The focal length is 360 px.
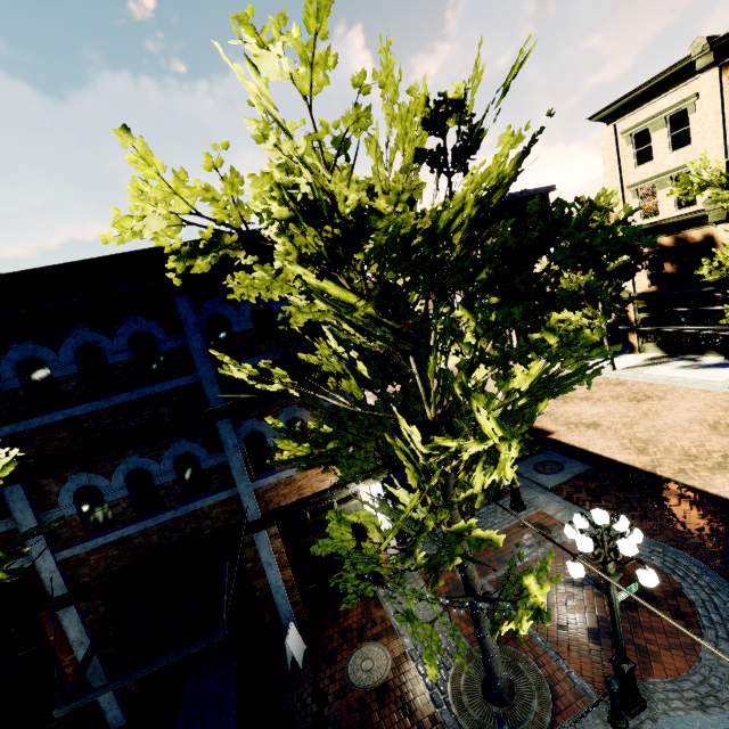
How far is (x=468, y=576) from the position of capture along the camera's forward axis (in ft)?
20.9

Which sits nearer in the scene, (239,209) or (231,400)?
(239,209)

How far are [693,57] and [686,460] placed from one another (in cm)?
1867

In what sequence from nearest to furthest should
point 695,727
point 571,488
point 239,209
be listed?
1. point 239,209
2. point 695,727
3. point 571,488

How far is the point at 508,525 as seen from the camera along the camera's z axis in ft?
36.7

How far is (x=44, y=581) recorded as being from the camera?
7410 mm

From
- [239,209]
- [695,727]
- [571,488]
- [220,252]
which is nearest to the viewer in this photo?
[239,209]

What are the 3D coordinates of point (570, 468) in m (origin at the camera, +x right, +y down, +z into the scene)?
(7.62, 3.86, 13.52)

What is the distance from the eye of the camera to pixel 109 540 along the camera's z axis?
306 inches

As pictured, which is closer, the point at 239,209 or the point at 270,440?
the point at 239,209

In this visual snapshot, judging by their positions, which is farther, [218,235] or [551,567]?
[551,567]

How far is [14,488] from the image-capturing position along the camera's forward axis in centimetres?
711

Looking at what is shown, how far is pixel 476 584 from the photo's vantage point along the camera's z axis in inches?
251

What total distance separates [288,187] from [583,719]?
9.30 meters

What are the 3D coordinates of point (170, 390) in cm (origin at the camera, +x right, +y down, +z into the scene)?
(-420, 55, 788)

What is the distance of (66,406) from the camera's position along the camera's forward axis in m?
7.32

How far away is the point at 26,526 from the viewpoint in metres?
7.23

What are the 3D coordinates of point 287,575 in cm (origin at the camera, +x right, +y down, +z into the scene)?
(-191, 525, 906)

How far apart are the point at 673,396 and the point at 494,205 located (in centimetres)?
1866

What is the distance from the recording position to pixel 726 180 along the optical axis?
45.4 ft

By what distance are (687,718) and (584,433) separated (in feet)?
36.8

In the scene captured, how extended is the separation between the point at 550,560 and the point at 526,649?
15.1 feet

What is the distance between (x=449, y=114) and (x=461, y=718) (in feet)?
32.9
